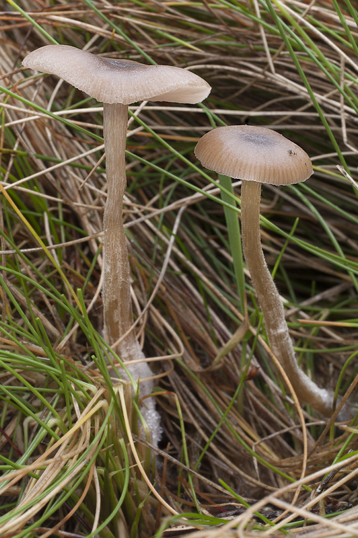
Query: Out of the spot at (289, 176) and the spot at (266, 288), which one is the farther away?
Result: the spot at (266, 288)
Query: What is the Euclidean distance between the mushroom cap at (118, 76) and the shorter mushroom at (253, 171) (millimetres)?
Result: 29 mm
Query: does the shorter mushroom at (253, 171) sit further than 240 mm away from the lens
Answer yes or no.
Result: no
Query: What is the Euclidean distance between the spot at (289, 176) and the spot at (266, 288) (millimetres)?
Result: 30 mm
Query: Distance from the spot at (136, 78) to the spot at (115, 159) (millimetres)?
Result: 20 mm
